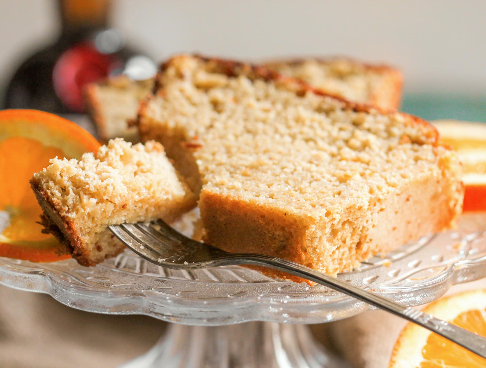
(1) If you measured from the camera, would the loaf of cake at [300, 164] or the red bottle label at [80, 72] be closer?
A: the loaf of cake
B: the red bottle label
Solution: A
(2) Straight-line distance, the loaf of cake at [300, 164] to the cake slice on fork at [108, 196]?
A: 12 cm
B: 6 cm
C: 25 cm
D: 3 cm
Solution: B
